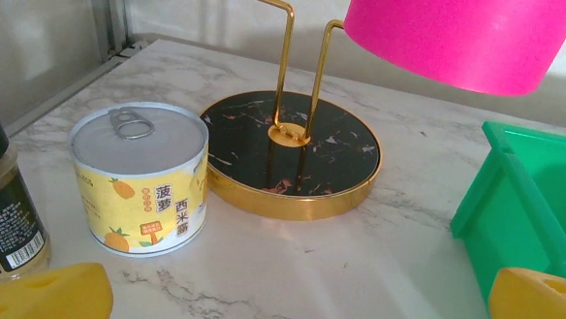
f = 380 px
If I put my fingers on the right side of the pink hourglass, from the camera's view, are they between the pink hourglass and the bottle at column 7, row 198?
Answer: no
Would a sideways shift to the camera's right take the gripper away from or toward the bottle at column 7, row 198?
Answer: away from
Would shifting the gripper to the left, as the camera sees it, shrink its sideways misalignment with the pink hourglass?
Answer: no
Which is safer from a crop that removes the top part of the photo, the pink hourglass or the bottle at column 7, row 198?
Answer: the bottle
